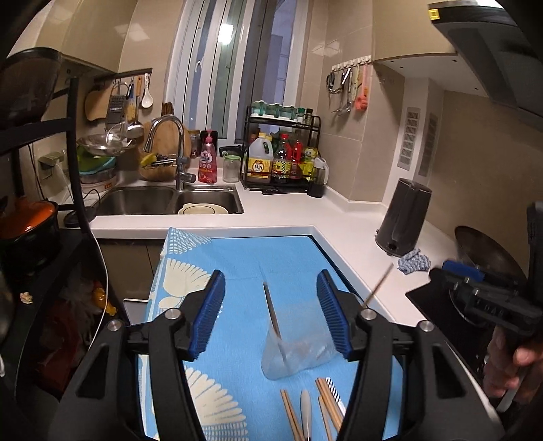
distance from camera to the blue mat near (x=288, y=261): 0.612 metres
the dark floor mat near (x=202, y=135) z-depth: No dark floor mat visible
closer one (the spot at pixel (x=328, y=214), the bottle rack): The spot at pixel (x=328, y=214)
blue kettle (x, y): Not in frame
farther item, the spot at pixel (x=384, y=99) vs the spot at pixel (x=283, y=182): The spot at pixel (x=283, y=182)
